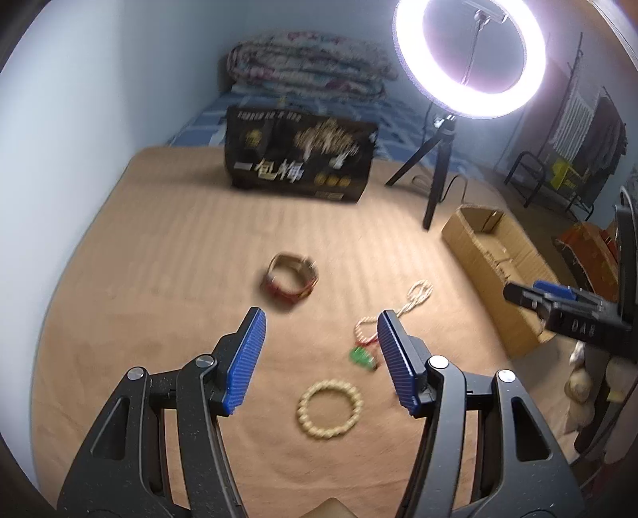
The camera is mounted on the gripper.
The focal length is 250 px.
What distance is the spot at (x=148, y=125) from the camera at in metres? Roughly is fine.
0.43 m
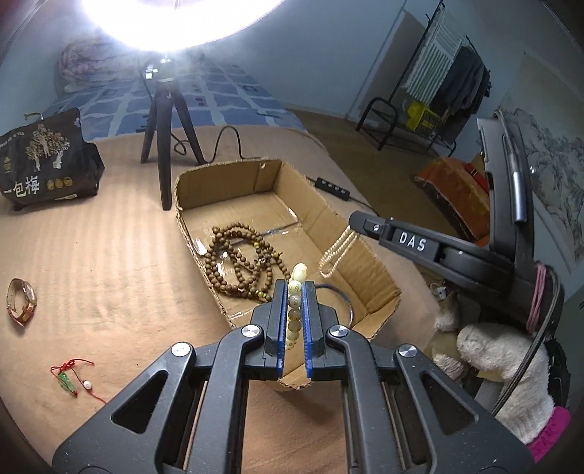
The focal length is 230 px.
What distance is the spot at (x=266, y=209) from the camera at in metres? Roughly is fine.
0.33 m
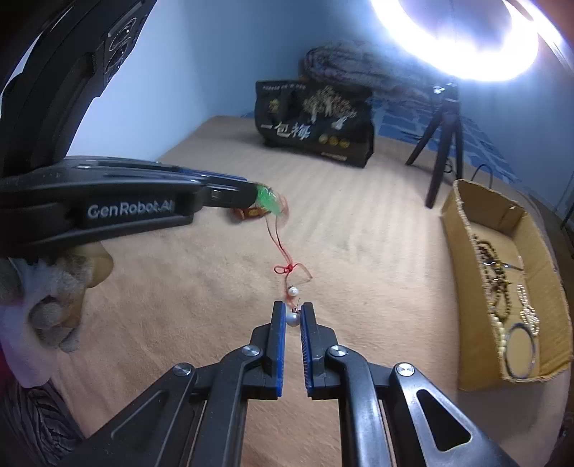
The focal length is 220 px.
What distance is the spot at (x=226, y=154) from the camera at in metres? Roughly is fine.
0.42 m
